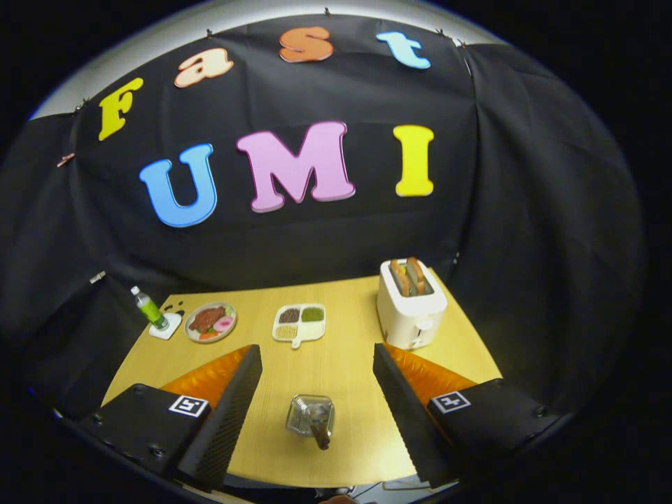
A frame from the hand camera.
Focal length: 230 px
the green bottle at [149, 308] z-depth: 59.4cm.
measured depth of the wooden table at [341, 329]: 63.2cm.
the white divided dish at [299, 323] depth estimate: 65.0cm.
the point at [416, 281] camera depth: 51.2cm.
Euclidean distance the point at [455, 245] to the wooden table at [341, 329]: 71.0cm.
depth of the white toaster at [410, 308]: 44.6cm.
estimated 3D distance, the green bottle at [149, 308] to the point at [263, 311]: 43.8cm.
